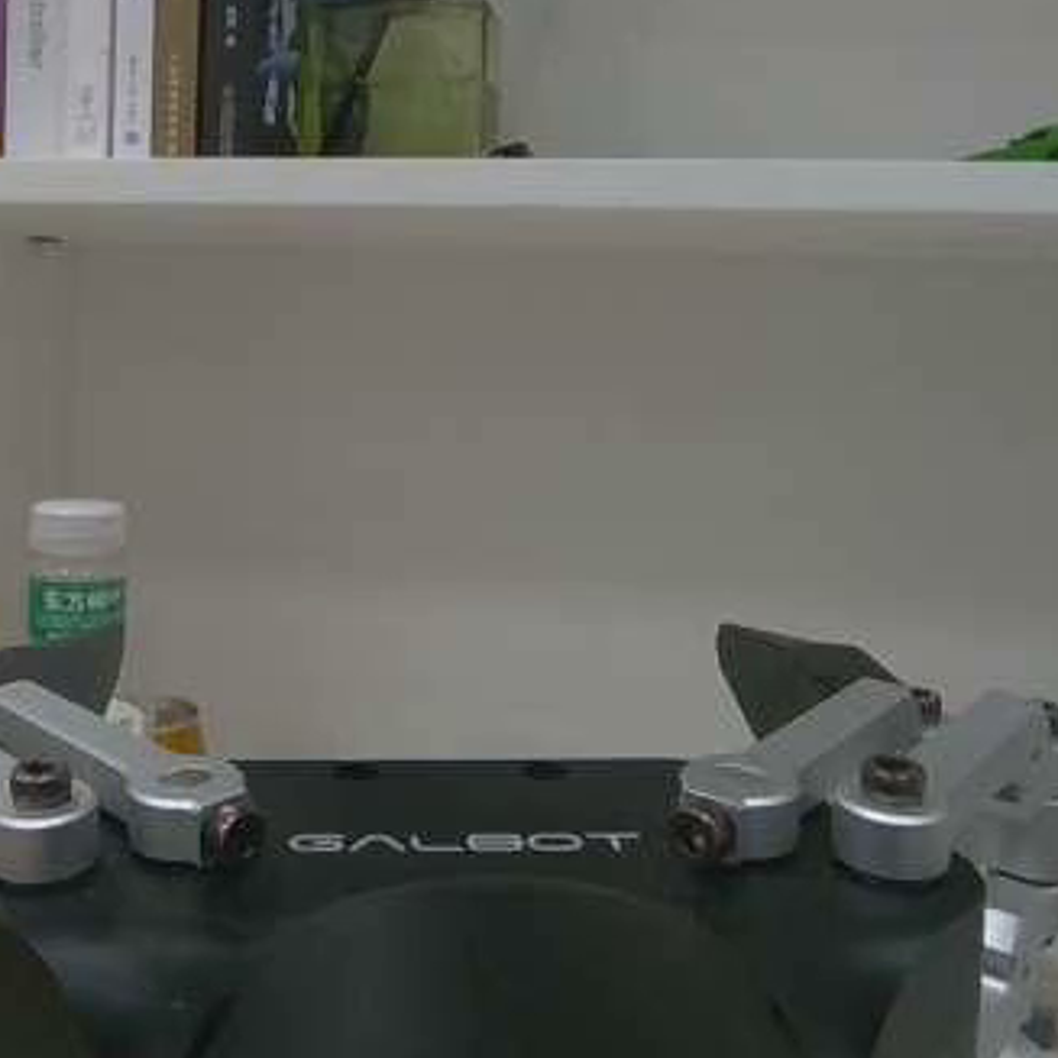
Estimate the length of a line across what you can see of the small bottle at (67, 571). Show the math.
Real size ≈ 3.8 cm
Opposite edges: (30, 571), (124, 571)
Size in pixels = 124 − 30 = 94 px
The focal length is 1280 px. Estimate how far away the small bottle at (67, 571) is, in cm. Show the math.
Depth = focal length × real size ÷ size in pixels = 1280 × 3.8 ÷ 94 = 51.7 cm
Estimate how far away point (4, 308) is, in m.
0.67
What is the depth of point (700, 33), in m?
0.69
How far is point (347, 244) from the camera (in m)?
0.66
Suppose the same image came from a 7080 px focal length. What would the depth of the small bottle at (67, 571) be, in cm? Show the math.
Depth = focal length × real size ÷ size in pixels = 7080 × 3.8 ÷ 94 = 286.2 cm
